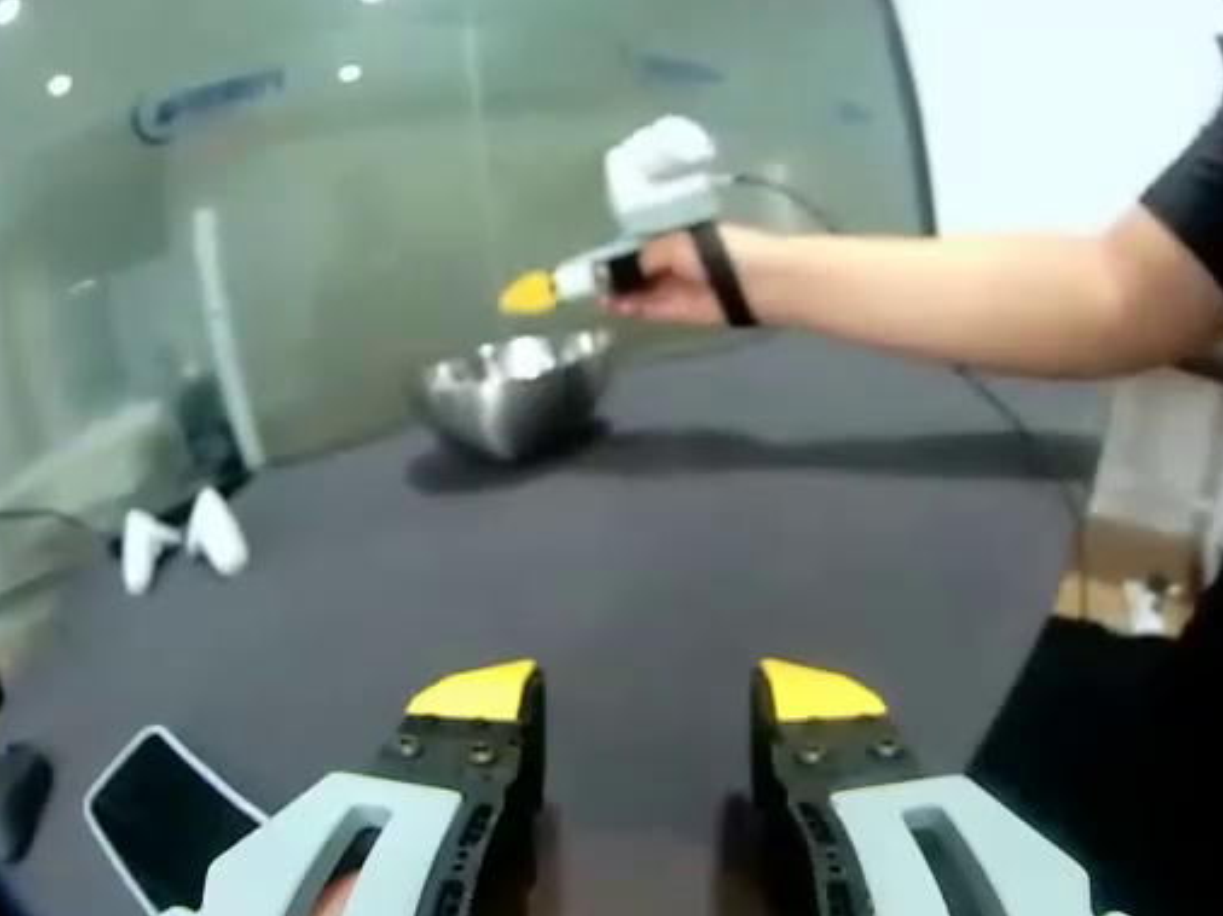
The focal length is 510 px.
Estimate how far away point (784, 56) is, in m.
0.938
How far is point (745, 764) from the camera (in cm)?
15.0
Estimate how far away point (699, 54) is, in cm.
81.7
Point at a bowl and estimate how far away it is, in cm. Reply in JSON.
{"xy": [508, 390], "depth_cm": 37.8}
